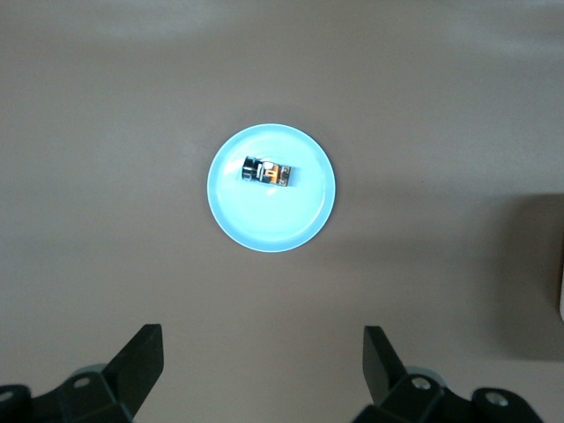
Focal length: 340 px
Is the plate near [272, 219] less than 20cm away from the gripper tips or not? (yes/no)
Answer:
no
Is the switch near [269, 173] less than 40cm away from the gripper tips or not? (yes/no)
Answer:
yes
